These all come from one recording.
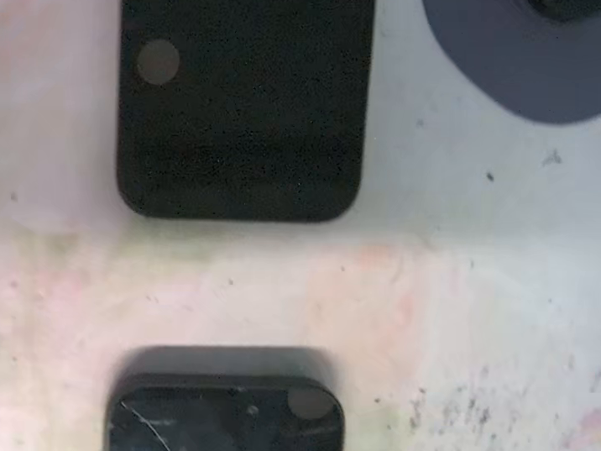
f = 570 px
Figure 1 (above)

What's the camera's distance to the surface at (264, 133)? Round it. 17 cm.
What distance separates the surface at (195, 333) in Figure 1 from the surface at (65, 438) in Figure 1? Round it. 5 cm.
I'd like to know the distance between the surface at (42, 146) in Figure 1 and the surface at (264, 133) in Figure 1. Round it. 6 cm.
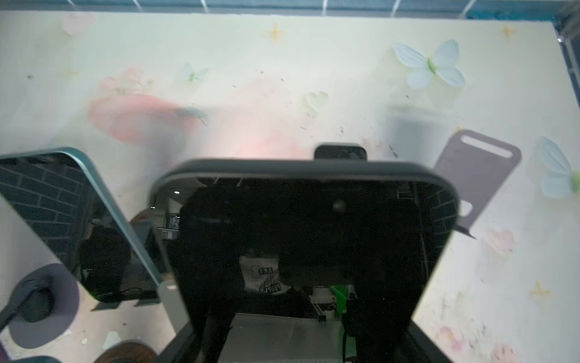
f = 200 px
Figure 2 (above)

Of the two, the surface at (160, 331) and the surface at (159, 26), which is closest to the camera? The surface at (160, 331).
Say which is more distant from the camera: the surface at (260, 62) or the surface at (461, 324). The surface at (260, 62).
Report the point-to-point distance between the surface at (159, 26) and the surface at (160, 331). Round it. 43 cm.
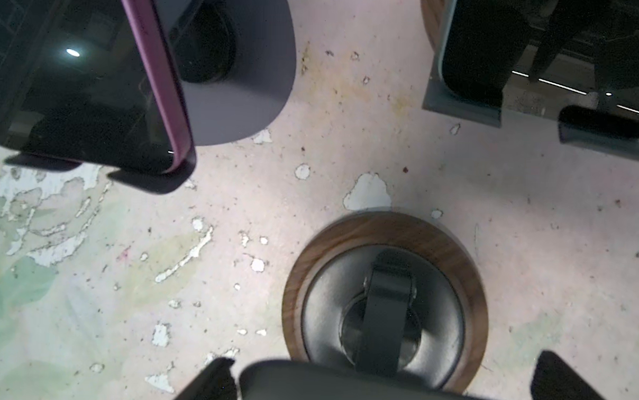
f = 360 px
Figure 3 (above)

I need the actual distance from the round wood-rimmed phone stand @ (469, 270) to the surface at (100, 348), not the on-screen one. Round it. 19 cm.
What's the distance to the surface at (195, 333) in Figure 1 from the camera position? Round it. 17 cm.
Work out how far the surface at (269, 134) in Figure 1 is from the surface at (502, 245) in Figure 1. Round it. 8 cm.
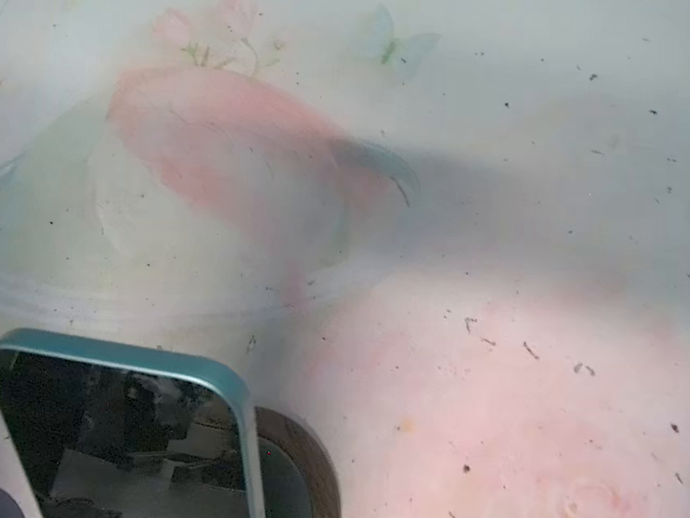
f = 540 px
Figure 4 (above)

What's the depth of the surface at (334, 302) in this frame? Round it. 27 cm.
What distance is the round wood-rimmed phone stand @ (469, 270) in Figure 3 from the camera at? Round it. 15 cm.
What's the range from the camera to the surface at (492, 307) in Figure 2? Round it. 24 cm.
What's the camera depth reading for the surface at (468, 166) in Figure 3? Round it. 15 cm.
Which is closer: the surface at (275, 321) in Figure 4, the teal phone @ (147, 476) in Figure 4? The teal phone @ (147, 476) in Figure 4.
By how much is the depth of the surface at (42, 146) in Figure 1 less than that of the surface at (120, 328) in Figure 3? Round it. 6 cm.
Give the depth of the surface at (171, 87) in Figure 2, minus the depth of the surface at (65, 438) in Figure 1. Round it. 15 cm.
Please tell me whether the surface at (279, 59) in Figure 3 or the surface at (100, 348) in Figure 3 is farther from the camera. The surface at (100, 348) in Figure 3.
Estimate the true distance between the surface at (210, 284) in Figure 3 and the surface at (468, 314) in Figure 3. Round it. 12 cm.
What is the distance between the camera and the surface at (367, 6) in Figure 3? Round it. 14 cm.
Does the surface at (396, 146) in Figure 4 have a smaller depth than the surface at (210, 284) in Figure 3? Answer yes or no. No.
